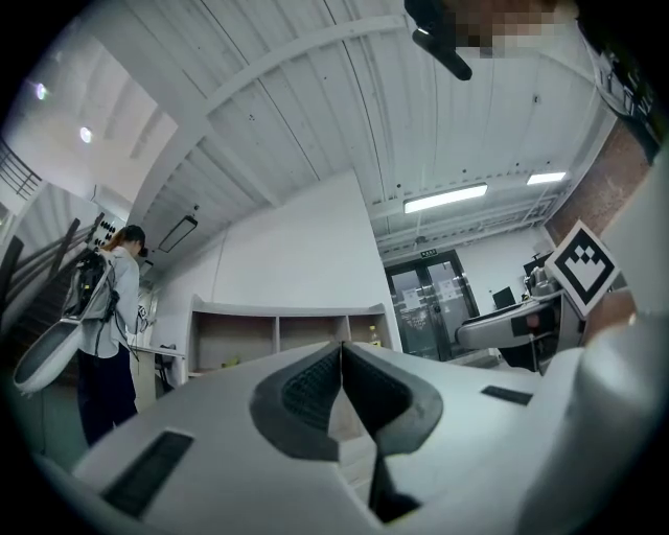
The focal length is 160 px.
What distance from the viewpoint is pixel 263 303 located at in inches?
51.03

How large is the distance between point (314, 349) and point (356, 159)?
1.964m

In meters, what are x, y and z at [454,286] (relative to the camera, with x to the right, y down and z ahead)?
(2.672, 0.499, 3.129)

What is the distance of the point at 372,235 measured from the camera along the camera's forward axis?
1208mm

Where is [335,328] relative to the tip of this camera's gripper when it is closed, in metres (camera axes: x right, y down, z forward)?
(-0.022, 0.270, 0.658)

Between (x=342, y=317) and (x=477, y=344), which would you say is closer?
(x=477, y=344)

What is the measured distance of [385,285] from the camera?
1014 mm

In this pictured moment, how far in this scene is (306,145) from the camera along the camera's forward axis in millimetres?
1389

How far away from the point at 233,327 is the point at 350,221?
1151 millimetres

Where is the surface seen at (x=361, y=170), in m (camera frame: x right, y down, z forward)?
(0.282, -1.138, 1.723)

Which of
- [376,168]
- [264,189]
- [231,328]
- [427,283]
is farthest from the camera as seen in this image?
[427,283]

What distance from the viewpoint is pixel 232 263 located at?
171.6cm

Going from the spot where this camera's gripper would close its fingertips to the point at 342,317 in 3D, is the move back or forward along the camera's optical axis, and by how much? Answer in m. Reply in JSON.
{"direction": "forward", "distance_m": 0.598}

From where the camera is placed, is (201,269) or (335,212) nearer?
(335,212)

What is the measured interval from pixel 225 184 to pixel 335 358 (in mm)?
2300

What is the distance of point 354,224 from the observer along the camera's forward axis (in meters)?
1.311

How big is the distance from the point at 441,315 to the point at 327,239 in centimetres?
317.6

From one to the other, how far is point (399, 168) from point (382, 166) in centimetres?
24.2

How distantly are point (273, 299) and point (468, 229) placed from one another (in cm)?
409.8

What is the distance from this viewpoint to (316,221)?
148.3 cm

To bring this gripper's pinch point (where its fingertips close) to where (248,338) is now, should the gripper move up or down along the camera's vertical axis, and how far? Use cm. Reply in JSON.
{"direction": "down", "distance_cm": 25.0}

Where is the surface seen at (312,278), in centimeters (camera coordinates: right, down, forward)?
(-20.3, 10.5, 122.9)

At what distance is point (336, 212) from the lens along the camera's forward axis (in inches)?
56.77

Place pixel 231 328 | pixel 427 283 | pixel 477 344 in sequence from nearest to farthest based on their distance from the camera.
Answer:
pixel 477 344 < pixel 231 328 < pixel 427 283

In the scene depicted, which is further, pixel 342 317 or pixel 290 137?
pixel 290 137

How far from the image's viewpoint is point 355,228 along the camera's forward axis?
1.291m

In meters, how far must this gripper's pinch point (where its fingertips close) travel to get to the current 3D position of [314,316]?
0.553
